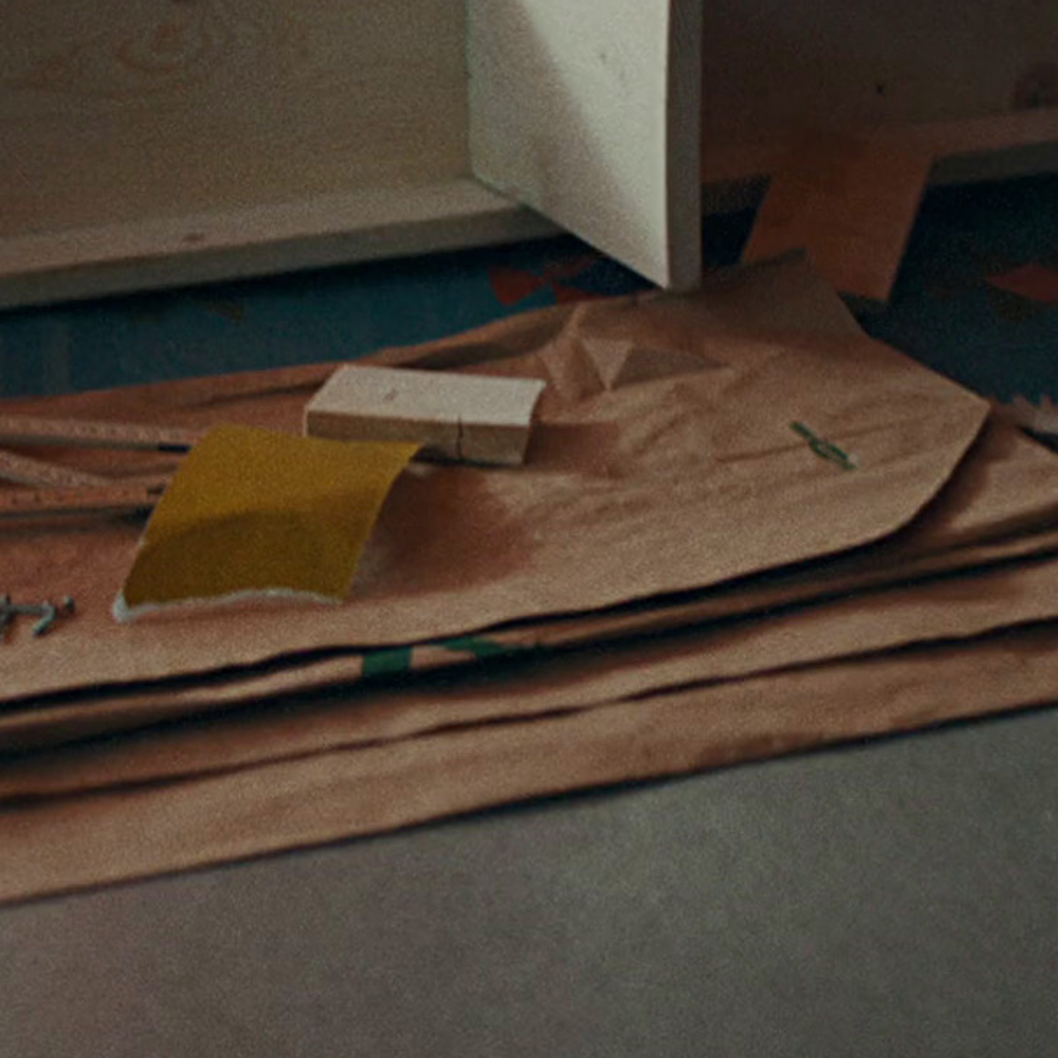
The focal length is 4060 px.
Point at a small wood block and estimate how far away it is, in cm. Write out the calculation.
Location: (428, 413)
Opposite edges: (304, 406), (534, 420)
Size in pixels = √((534 - 304)² + (420 - 406)²) = 230 px
Real size ≈ 10.2 cm
Depth = focal length · real size / size in pixels = 4060 · 10.2 / 230 = 180.1 cm
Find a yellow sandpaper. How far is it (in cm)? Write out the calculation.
Location: (262, 518)
Opposite edges: (127, 572), (416, 455)
Size in pixels = √((416 - 127)² + (572 - 455)²) = 312 px
Real size ≈ 13.1 cm
Depth = focal length · real size / size in pixels = 4060 · 13.1 / 312 = 170.5 cm
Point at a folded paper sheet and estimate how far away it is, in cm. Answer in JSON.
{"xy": [248, 686], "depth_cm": 161.1}
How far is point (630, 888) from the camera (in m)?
1.517
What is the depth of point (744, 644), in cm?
165.2
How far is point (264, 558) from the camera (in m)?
1.686
